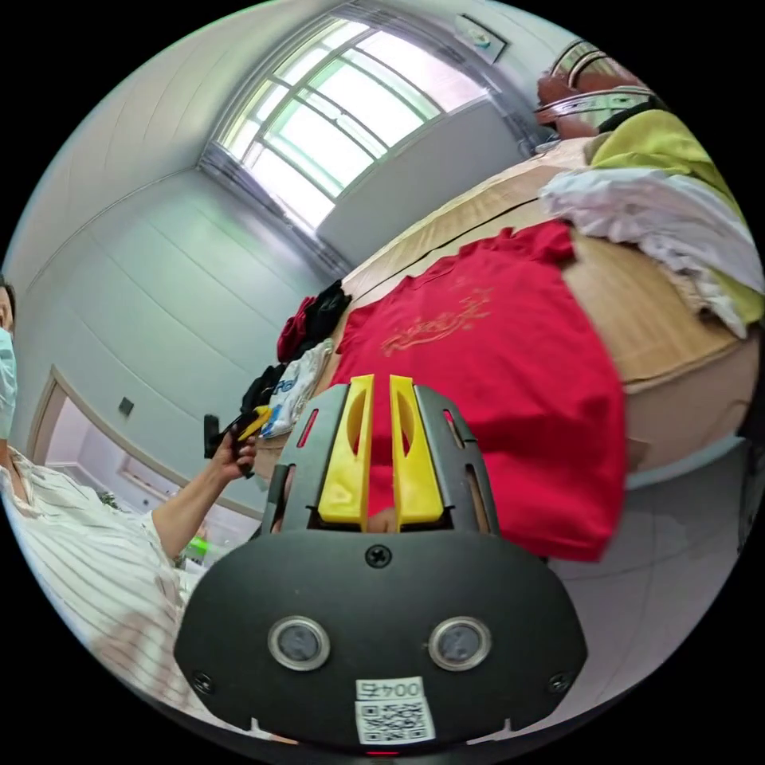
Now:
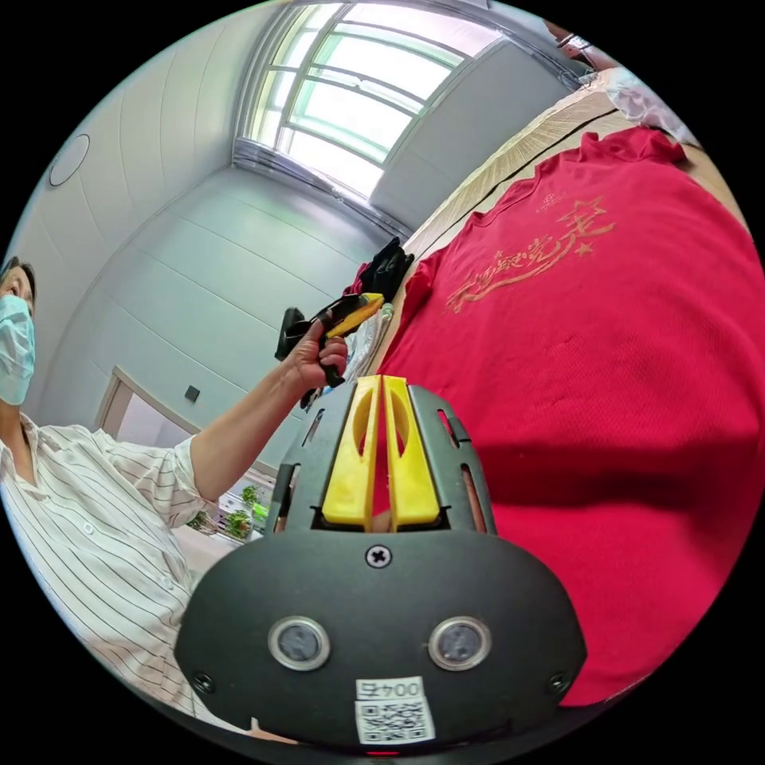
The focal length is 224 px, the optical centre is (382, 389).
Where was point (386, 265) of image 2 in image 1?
[328, 304]
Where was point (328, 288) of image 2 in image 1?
[266, 312]
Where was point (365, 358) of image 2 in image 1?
[310, 384]
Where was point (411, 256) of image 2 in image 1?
[349, 296]
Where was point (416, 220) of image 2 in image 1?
[356, 257]
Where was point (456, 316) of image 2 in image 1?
[386, 359]
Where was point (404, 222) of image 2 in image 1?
[344, 257]
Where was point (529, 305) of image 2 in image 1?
[431, 359]
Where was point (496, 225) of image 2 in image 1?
[421, 292]
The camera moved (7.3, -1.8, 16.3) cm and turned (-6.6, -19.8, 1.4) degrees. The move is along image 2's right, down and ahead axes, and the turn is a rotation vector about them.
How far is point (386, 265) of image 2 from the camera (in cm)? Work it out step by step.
Match in image 1: (328, 304)
Lens distortion: too large to triangulate
Depth ~ 93.7 cm
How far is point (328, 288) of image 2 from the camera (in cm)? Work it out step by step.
Match in image 1: (266, 312)
Lens distortion: too large to triangulate
Depth ~ 219.4 cm
